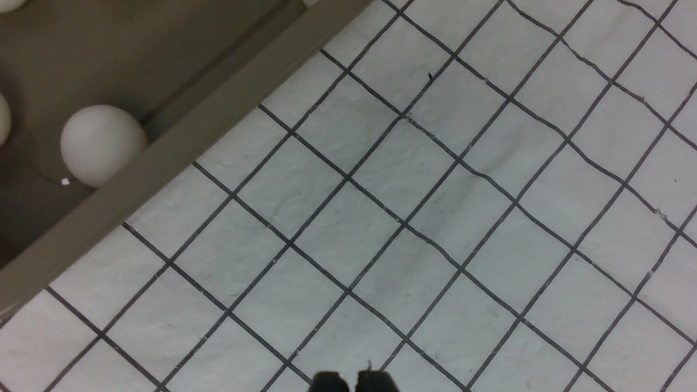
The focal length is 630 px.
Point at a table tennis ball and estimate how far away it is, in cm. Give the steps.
Location: (103, 138)
Edges: (67, 166), (130, 115)
Size in the image = √((130 − 67)² + (166 − 115)²) = 81 px
True size ≈ 4.1 cm
Distance from the camera = focal length × true size / size in the image = 630 × 4.1 / 81 = 31.9 cm
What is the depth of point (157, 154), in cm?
23.9
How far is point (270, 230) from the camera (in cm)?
32.9
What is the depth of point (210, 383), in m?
0.309
